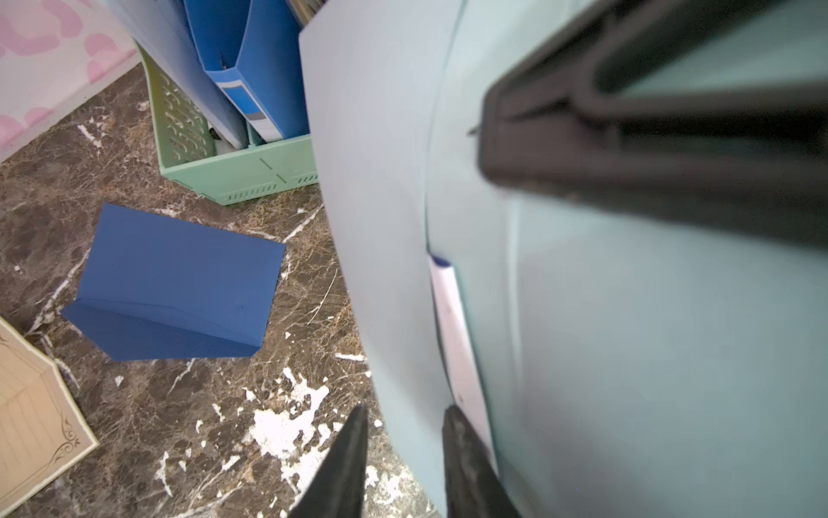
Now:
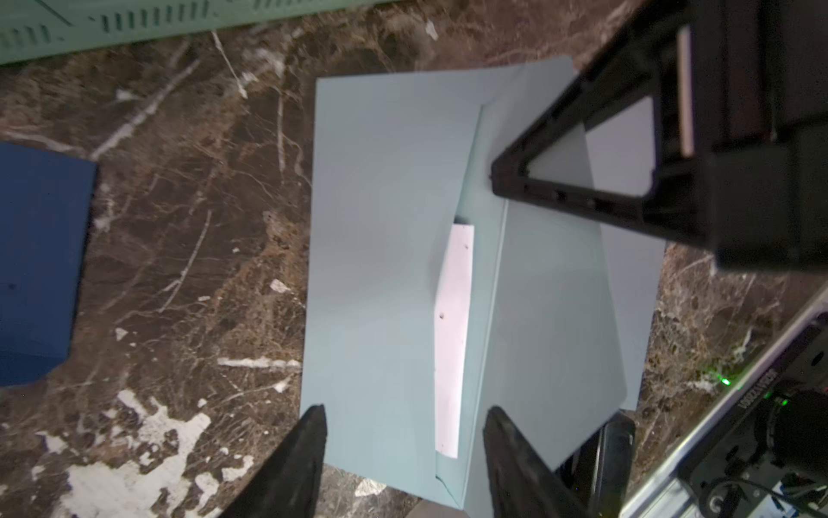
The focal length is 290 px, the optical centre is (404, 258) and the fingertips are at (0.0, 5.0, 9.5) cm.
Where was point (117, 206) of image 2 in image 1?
[292, 266]
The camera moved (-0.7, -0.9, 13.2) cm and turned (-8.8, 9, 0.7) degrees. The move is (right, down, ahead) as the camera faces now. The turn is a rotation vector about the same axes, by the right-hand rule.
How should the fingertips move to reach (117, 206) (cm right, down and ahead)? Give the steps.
Match in image 1: (292, 266)
Lens distortion: small
Without the rotation = (292, 266) rotated by (8.8, -9, -0.7) degrees = (234, 222)
Parallax in x = 234 - 117 = 117 px
Pixels from centre = 234 - 404 = -170 px
Depth = (focal length * move right - pixels from centre * move ahead) / parallax = (290 * (-0.7) - (-170) * 13.2) / 117 = (-203 - (-2244)) / 117 = 2041 / 117 = 17.4 cm
Right of the camera = (x - centre x) * depth / focal length = (117 - 404) * 17.4 / 290 = -17.2 cm
Down from the camera = (y - centre y) * depth / focal length = (206 - 258) * 17.4 / 290 = -3.1 cm
Offset = (right, down, depth) - fingertips = (-17.2, -3.1, 17.4) - (0.0, 5.0, 9.5) = (-17.2, -8.1, 7.9) cm
Between the fingers? no
